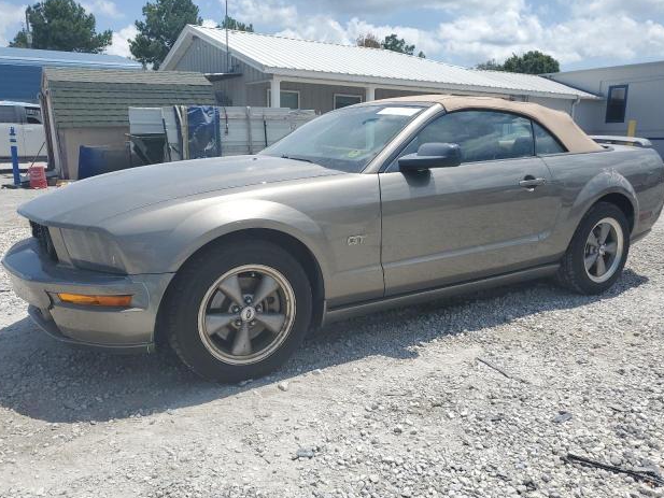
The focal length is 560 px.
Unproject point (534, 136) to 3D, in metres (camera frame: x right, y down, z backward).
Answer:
(1.51, -0.84, -4.17)

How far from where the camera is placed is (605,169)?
14.4 ft

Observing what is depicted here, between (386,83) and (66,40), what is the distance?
4841 cm

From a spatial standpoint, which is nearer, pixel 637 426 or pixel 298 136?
pixel 637 426

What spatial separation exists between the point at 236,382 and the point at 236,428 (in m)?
0.42

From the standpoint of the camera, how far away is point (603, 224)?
14.7ft

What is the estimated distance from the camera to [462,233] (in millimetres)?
3629

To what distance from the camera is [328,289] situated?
3.17 meters

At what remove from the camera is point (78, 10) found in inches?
2167

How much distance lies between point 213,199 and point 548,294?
9.75 feet

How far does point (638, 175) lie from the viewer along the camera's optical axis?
182 inches

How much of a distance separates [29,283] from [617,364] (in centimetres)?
328

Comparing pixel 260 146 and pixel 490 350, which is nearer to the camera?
pixel 490 350

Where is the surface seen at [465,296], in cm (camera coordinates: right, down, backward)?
(107, 38, -448)

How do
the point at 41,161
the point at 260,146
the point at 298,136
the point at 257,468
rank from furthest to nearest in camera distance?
the point at 41,161
the point at 260,146
the point at 298,136
the point at 257,468

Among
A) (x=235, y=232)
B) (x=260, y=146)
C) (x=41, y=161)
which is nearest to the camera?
(x=235, y=232)

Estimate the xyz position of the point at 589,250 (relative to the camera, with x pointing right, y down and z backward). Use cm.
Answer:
(206, 1, -448)

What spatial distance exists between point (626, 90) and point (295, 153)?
25.8m

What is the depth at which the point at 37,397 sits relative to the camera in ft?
9.47

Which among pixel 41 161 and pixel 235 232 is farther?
pixel 41 161

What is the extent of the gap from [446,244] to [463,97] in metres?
1.15

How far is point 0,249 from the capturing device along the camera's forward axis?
20.0 feet

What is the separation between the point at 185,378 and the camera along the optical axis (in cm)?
310
